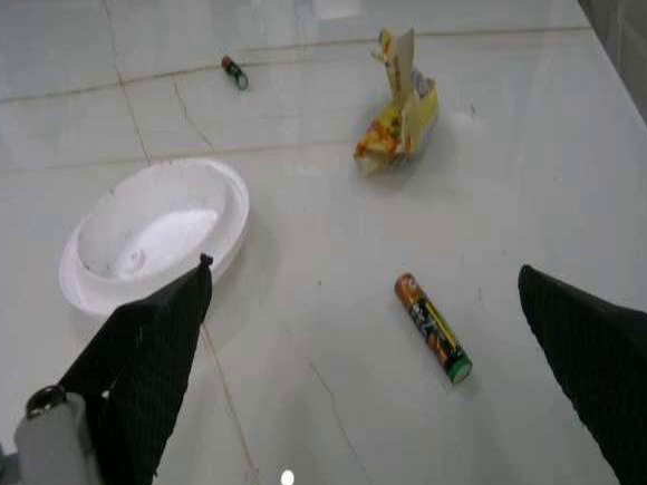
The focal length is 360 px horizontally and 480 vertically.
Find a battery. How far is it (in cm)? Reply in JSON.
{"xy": [430, 326], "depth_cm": 16.3}
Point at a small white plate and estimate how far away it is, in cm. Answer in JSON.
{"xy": [156, 229], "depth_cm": 23.3}
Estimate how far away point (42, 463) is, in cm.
5.7
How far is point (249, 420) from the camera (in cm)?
15.1
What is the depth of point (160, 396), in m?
0.084
